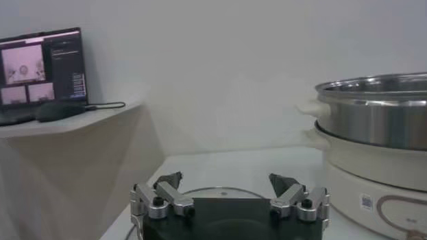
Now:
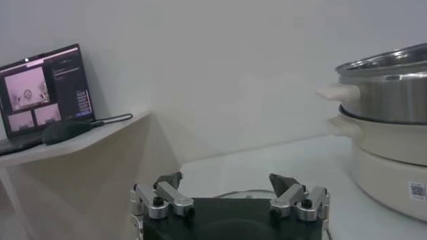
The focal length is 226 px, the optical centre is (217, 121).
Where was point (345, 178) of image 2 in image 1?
[313, 186]
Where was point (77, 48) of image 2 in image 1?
[78, 31]
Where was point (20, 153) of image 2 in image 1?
[12, 127]
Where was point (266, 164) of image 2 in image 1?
[246, 165]
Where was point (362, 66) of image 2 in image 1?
[339, 86]
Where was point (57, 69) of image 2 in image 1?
[56, 49]
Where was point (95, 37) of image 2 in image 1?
[98, 23]
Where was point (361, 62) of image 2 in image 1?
[339, 83]
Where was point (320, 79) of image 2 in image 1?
[306, 92]
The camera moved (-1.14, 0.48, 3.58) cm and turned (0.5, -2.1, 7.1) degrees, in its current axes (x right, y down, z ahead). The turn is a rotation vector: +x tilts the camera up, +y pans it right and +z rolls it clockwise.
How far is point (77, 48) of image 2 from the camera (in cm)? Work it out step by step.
Same point in image 1: (78, 31)
Lens distortion: small
Corrected for the turn = (78, 31) rotated by (-0.5, 2.1, -7.1) degrees = (80, 52)
Disparity in y = 52 − 48 = 4 px, too small to triangulate
Depth ≈ 71.3 cm
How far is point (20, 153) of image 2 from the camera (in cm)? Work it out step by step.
Same point in image 1: (12, 127)
Lens distortion: small
Corrected for the turn = (12, 127) rotated by (-0.5, 2.1, -7.1) degrees = (29, 153)
Disparity in x = 29 − 20 = 9 px, too small to triangulate
Depth ≈ 46.7 cm
